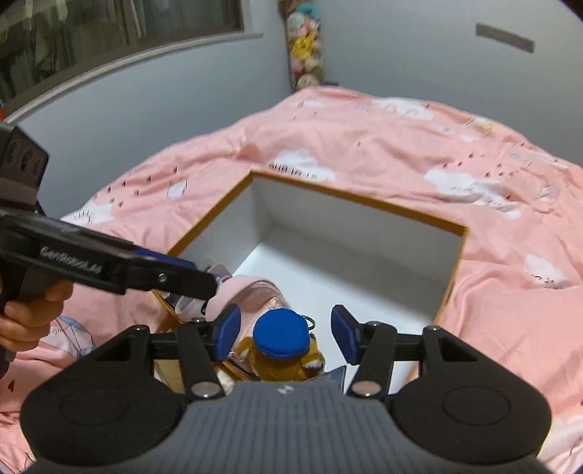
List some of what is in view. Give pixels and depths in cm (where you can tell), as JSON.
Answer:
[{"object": "box", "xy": [364, 204], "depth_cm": 29.1}, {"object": "pink pouch", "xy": [255, 292]}, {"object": "plush keychain", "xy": [281, 337]}]

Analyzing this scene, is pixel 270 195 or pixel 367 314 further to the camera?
pixel 270 195

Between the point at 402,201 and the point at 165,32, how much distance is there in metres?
1.68

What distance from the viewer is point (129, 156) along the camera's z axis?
1263mm

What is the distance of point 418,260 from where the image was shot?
29.6 cm

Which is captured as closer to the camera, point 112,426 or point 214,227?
point 112,426

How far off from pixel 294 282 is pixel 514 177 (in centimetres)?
58.2

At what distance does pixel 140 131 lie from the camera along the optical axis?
1.25m

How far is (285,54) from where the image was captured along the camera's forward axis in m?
1.83

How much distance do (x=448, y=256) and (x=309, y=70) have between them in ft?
6.96

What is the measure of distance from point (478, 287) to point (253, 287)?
0.961 ft

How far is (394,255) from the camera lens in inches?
12.59

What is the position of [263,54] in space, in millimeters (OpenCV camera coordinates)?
(-177, -1427, 1673)

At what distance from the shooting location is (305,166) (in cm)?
55.0

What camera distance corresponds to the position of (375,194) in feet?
1.52

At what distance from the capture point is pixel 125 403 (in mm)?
47

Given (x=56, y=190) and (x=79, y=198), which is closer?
(x=56, y=190)

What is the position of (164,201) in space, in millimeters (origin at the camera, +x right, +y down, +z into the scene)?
(-251, -90, 516)
